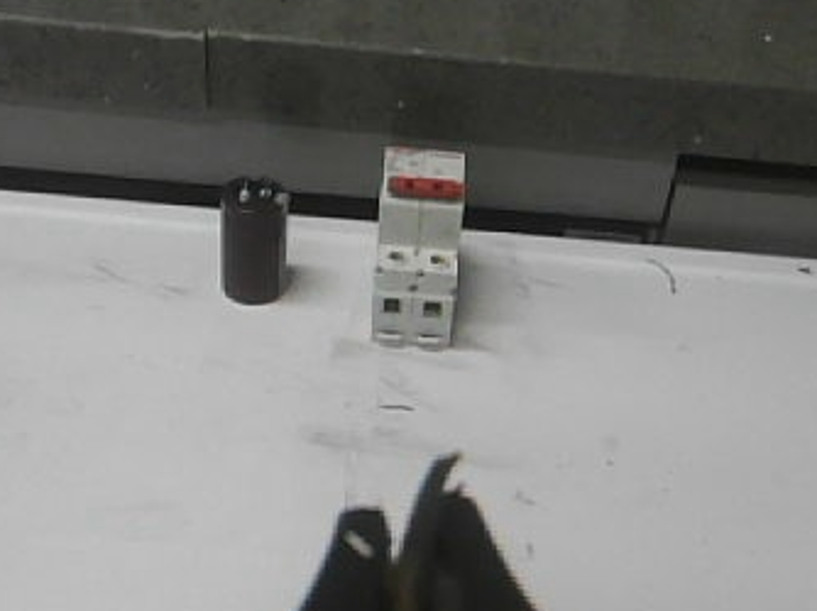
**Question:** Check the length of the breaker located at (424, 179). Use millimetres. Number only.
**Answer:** 85

